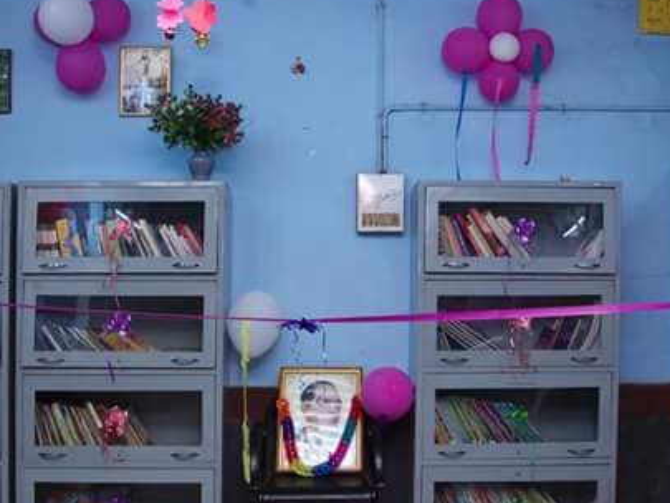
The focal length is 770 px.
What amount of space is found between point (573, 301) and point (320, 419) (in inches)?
50.7

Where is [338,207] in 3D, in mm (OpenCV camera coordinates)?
(14, -216, 3810)

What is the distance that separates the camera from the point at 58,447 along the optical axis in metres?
3.35

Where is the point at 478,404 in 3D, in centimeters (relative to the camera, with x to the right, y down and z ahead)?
(67, 71, 359)

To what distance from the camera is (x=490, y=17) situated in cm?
374

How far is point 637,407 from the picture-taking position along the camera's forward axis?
3.86 metres

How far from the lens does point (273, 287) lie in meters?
3.76

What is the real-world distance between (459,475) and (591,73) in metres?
2.09

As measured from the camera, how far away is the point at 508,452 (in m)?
3.47

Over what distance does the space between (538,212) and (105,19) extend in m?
2.24

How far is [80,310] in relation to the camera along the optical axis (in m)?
3.45

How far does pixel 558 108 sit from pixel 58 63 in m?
2.47

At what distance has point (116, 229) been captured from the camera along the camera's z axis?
345 cm

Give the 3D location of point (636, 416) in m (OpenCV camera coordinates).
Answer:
(1.48, 0.81, 3.85)

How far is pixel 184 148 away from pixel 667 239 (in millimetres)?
2450

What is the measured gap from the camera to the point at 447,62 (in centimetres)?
382

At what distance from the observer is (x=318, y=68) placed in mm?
3852

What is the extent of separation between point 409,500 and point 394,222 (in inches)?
53.4
